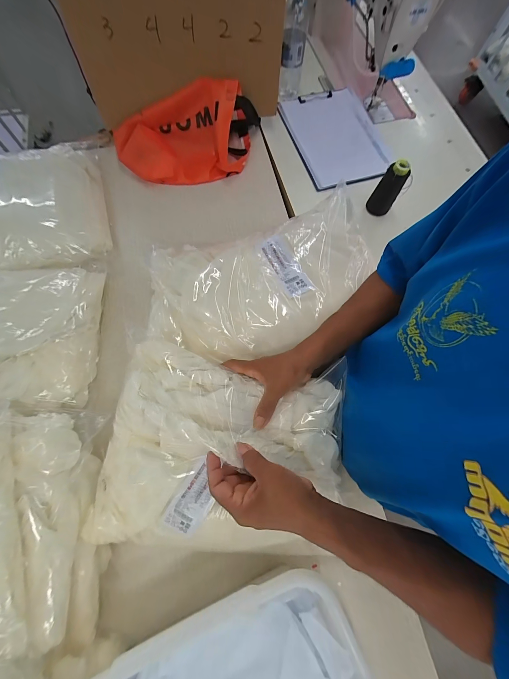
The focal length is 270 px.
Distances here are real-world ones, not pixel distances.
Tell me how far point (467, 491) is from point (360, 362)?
17.7 centimetres

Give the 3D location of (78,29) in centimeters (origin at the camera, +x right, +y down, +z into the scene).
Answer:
(-30.3, -53.4, 46.0)

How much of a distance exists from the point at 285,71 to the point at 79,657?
1.127 metres

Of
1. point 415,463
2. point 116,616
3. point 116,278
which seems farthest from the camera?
point 116,278

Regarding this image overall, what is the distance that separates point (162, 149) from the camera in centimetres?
57.8

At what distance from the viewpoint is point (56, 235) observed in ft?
1.634

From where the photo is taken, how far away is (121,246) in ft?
1.848

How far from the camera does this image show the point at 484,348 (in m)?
0.181

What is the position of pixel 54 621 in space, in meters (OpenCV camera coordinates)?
(-0.242, 0.342, 0.323)

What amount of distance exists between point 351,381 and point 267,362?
0.119 metres

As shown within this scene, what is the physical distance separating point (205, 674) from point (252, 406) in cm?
34.7

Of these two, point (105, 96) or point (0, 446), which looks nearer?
point (0, 446)

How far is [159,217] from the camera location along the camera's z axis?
0.582m

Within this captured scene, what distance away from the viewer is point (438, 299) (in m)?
0.229

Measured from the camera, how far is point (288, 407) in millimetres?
375

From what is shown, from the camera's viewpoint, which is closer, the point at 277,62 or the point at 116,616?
the point at 116,616

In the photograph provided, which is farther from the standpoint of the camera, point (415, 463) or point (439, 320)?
point (415, 463)

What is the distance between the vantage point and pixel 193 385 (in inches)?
14.83

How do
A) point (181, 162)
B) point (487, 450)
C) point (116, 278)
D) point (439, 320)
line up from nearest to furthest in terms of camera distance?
point (487, 450), point (439, 320), point (116, 278), point (181, 162)

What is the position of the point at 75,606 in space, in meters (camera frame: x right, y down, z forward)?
(-0.243, 0.362, 0.362)

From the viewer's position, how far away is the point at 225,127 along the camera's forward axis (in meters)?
0.574

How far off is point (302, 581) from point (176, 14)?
34.63 inches

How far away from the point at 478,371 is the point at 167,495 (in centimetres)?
38.5
